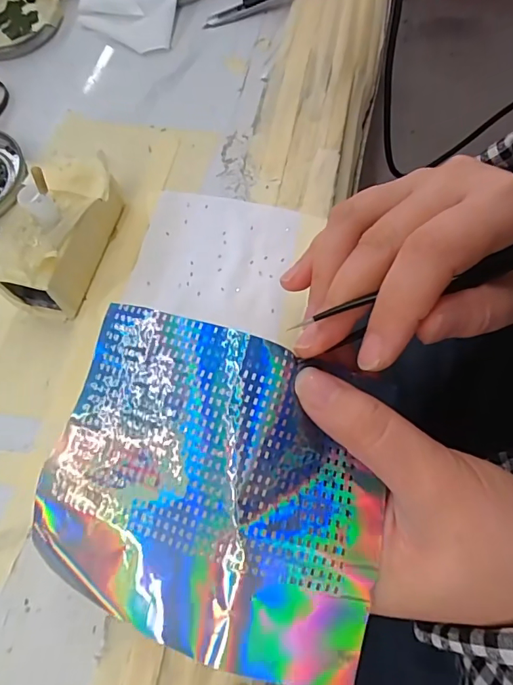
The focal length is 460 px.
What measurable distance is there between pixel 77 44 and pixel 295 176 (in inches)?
8.34

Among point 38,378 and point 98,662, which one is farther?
point 38,378

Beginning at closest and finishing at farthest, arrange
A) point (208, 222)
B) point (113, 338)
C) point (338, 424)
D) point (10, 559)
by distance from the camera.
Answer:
point (338, 424), point (113, 338), point (10, 559), point (208, 222)

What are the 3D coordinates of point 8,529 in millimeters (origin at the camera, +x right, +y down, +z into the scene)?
(-108, 81, 209)

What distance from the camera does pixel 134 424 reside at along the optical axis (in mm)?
170

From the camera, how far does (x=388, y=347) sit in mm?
152

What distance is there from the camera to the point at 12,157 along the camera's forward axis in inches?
11.55

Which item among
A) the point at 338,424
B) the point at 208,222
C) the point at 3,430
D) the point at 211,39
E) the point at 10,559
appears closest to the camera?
the point at 338,424

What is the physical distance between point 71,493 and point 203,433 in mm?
55

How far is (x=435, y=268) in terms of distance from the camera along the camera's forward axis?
143 millimetres

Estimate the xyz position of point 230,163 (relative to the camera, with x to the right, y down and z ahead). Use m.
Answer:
(-0.016, -0.111, 0.278)

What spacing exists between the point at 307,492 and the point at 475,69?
183.4 cm

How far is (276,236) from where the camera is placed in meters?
0.25

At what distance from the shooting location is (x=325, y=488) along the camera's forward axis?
0.538 feet

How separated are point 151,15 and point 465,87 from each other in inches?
62.31

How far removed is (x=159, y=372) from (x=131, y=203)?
14.7 centimetres

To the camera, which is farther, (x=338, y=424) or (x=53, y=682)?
(x=53, y=682)

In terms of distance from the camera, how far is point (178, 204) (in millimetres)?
268

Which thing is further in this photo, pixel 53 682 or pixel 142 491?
pixel 53 682

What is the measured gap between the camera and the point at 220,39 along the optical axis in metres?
0.33

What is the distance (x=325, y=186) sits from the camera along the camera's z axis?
265mm

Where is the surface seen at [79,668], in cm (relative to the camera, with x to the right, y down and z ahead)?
(-6.8, 12.5, 18.7)

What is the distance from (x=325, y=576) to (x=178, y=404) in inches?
2.93
